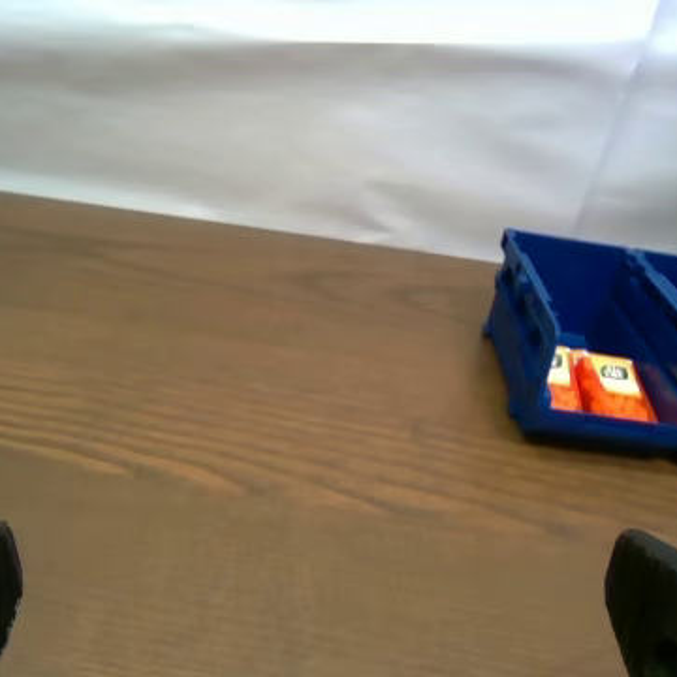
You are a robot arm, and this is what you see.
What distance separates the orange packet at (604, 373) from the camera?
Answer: Approximately 384 mm.
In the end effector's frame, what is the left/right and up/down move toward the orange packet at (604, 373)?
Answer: 174 mm to the right, then 116 mm down.
